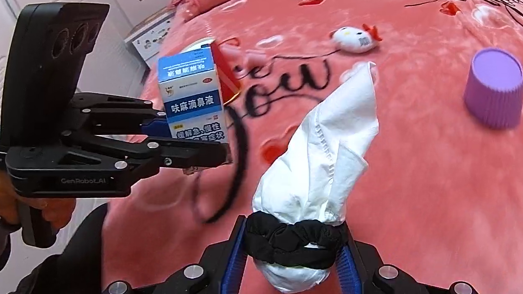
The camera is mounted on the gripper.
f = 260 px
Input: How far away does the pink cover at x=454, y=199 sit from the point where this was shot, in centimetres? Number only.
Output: 16.5
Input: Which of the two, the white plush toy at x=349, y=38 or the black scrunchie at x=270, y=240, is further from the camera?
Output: white plush toy
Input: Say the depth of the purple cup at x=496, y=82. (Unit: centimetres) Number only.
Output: 15.6
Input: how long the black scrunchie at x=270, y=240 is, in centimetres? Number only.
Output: 4.0
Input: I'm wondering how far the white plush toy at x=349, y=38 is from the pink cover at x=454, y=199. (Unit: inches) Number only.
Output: 9.0
